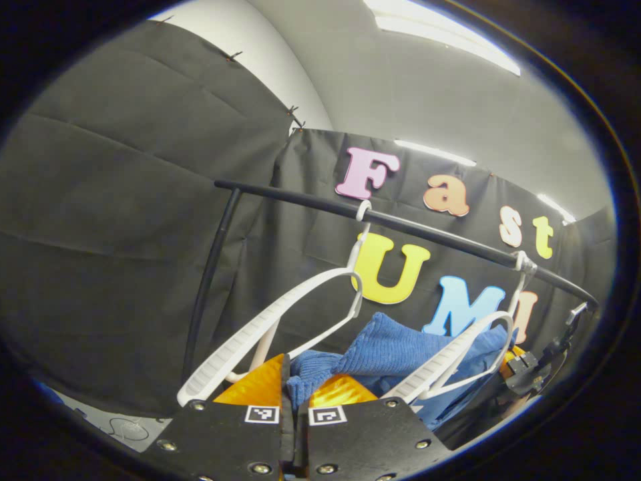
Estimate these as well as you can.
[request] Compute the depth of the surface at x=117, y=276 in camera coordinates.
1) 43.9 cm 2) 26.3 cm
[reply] 1)
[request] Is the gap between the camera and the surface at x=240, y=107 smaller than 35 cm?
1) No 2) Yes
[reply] 1)
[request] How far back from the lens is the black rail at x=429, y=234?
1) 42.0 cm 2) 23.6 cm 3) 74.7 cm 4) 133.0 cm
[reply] 2)
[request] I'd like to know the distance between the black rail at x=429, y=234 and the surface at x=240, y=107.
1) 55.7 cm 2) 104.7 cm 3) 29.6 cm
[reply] 2)
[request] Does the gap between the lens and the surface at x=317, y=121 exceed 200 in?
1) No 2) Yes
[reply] 1)
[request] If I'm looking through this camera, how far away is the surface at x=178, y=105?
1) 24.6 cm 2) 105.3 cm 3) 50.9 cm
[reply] 3)
